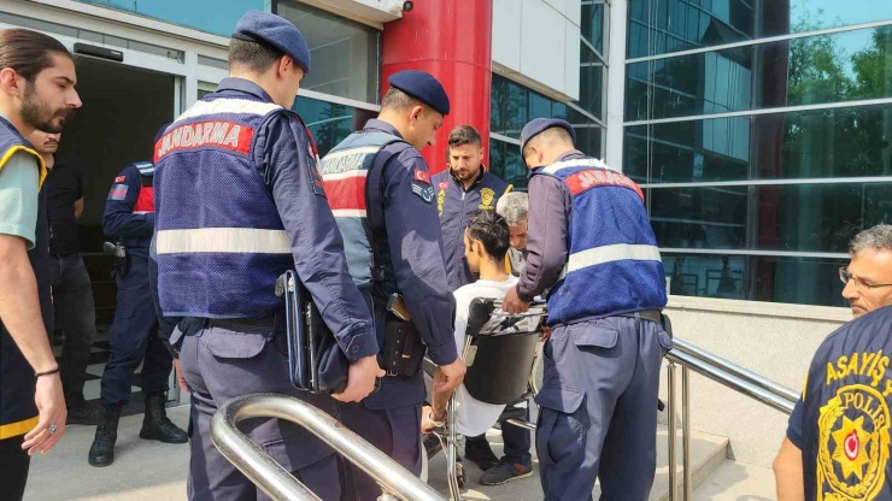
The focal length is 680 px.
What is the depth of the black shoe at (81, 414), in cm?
427.7
